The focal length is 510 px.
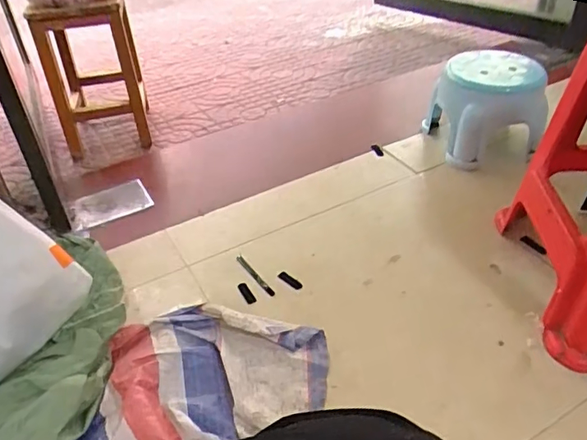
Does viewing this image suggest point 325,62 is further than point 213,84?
Yes

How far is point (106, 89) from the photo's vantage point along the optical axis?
60.95 inches

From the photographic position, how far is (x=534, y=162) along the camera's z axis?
96.8 centimetres

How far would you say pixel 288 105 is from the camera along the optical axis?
1690mm

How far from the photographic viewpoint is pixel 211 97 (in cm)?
165.7

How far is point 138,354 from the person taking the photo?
2.678 feet

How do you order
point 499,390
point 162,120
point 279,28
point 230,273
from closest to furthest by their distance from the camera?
1. point 499,390
2. point 230,273
3. point 162,120
4. point 279,28

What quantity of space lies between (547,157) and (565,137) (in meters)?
0.046

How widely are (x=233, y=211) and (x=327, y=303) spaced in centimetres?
33.2

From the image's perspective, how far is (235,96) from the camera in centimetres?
166.6

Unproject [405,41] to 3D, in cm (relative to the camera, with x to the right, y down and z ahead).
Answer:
(48.7, -77.3, 221.1)

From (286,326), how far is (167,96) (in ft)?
3.156

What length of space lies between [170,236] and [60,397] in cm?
43.1

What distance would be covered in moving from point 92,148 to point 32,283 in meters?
0.664

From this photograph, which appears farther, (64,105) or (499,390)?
(64,105)

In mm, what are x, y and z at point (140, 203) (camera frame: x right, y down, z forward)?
(-342, -38, 1145)

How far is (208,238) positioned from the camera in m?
1.074

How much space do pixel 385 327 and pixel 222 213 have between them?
447mm

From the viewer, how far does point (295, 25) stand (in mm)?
2468

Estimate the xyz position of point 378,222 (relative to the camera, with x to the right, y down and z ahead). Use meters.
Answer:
(0.187, 0.005, 1.120)

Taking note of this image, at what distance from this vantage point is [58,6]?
107.4cm

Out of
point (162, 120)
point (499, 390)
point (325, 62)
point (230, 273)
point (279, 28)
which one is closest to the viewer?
point (499, 390)

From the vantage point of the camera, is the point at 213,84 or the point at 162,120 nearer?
the point at 162,120
